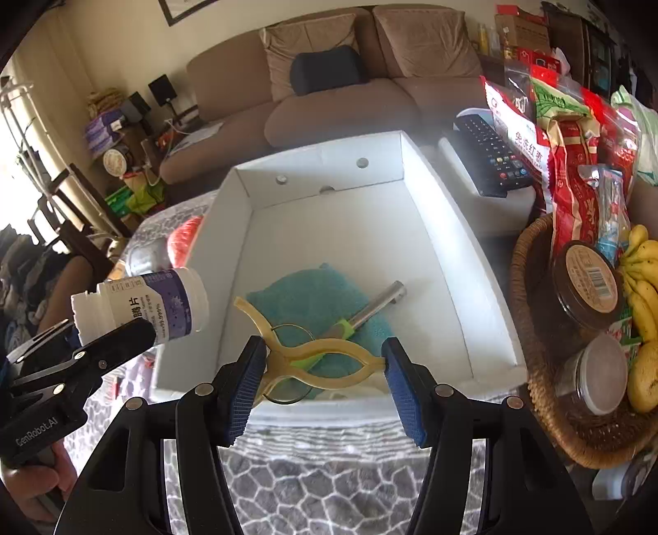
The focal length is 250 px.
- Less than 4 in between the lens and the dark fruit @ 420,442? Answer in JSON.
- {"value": null}
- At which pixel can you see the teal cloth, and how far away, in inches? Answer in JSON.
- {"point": [316, 296], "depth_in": 11.8}
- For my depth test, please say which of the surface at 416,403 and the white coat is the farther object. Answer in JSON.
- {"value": null}
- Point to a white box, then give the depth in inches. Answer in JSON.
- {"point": [460, 231], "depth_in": 8.6}
